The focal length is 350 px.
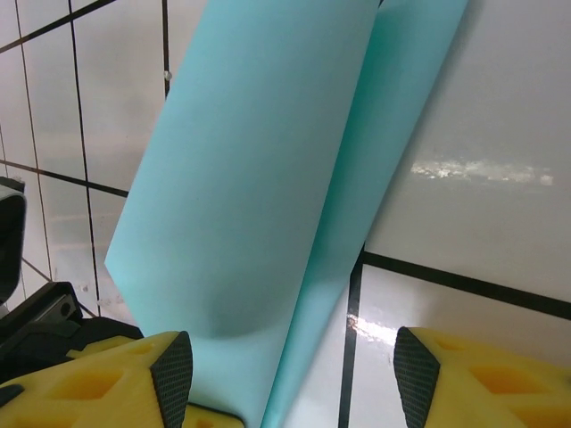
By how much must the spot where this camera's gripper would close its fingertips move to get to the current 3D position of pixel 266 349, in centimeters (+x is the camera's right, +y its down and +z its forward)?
(-0.8, 0.7, 1.6)

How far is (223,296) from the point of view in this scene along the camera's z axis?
97mm

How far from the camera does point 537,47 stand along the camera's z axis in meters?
0.07

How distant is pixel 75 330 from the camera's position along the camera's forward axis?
134 millimetres

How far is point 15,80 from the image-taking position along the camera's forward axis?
29.4 cm

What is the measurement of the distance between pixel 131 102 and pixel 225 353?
13.7cm

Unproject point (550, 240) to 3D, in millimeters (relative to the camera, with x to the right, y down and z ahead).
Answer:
(58, 5, 76)

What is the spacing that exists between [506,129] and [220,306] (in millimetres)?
83

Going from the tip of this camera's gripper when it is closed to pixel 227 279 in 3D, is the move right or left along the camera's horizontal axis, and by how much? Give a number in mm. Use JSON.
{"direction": "left", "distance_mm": 18}

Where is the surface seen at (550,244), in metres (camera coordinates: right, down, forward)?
(0.058, 0.006, 0.076)

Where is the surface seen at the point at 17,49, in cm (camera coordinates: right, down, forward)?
(-21.4, -13.5, 27.9)

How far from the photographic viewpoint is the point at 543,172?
2.94 inches

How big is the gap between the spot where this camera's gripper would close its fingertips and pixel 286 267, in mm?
21

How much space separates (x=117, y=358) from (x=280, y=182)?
54mm

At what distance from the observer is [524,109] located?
7.5 cm

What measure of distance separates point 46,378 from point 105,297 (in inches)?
7.56

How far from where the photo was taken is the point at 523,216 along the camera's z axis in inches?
3.08

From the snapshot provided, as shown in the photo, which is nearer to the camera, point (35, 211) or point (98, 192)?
point (98, 192)

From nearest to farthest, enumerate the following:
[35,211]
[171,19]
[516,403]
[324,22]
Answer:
[516,403], [324,22], [171,19], [35,211]

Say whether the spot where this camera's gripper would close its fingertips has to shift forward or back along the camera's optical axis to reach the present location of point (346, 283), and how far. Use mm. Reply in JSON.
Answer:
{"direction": "forward", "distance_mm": 18}

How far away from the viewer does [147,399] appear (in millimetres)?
68

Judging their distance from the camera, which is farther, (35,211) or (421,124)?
(35,211)

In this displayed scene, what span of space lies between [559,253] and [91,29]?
0.23 m

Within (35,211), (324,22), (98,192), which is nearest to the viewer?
(324,22)

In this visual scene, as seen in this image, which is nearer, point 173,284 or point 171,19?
point 173,284

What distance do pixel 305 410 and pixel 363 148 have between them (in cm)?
10.0

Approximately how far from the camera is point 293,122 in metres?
0.09
